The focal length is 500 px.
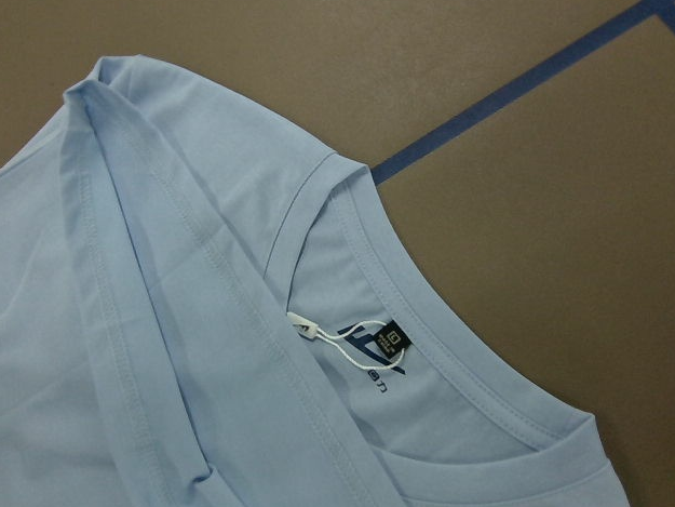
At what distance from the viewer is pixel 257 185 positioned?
0.29 meters

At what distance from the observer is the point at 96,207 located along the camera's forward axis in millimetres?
312

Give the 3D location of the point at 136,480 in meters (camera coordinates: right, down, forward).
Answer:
(-0.108, 0.122, 0.269)

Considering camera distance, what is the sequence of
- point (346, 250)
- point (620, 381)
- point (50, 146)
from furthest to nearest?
1. point (50, 146)
2. point (346, 250)
3. point (620, 381)

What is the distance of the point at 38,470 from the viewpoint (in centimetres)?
28.6

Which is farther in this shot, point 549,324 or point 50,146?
point 50,146

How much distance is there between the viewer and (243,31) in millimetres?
311

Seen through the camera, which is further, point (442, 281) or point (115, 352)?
point (115, 352)

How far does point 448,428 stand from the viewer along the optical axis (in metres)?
0.23

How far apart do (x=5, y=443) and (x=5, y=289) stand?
9.4 centimetres

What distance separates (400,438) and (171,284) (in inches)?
5.99

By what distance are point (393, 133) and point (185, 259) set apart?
0.454 feet

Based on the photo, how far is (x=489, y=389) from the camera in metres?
0.23

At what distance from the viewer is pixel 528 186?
24.8 cm

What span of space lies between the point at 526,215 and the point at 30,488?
31.1 centimetres

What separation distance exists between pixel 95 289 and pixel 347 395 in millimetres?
165

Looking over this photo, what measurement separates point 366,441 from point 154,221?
17.5 cm

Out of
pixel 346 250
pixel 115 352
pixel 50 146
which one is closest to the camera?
pixel 346 250

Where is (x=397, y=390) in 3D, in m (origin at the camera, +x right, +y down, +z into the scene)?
(0.030, 0.067, 0.245)

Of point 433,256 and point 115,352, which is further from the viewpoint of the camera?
point 115,352

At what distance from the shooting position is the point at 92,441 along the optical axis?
28.1 cm

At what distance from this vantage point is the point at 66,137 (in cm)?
33.1

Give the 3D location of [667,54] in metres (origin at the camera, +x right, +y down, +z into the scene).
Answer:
(0.163, -0.098, 0.244)
